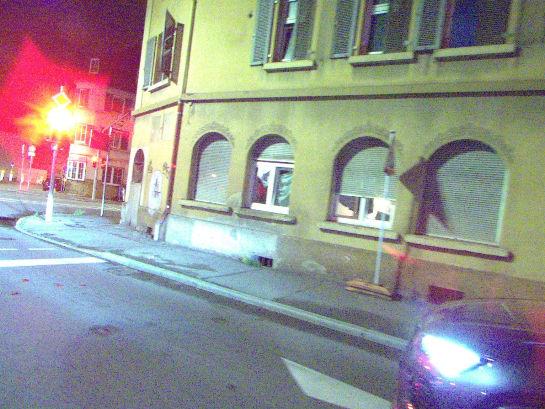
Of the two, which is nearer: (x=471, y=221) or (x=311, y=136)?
(x=471, y=221)

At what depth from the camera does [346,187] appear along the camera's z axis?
7.62 metres

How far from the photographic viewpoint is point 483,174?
21.0ft

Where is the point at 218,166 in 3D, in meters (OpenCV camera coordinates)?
(-1.44, -0.97, 9.35)

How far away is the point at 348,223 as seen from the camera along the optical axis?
7568 mm

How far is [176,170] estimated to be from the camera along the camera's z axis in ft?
32.1

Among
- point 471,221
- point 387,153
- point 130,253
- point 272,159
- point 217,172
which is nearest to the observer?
point 471,221

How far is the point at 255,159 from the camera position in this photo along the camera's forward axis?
8.81 metres

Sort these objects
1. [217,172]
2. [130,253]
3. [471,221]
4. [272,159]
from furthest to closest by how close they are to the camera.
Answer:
[217,172], [272,159], [130,253], [471,221]

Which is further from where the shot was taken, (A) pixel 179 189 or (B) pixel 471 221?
(A) pixel 179 189

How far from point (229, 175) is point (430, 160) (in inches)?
185

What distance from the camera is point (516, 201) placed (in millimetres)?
5916

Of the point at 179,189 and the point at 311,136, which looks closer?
the point at 311,136

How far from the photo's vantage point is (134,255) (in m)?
7.61

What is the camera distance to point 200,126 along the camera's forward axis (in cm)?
942

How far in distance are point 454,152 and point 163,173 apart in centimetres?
775

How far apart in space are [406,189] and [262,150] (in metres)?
3.56

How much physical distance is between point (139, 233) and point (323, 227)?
21.2 ft

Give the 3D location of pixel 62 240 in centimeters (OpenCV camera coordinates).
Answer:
(-532, 88, 898)

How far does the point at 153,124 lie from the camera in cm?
1151

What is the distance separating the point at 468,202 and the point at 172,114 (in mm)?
8056

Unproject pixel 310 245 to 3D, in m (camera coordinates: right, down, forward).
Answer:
(0.83, 0.87, 7.67)

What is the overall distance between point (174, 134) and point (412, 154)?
21.5 feet
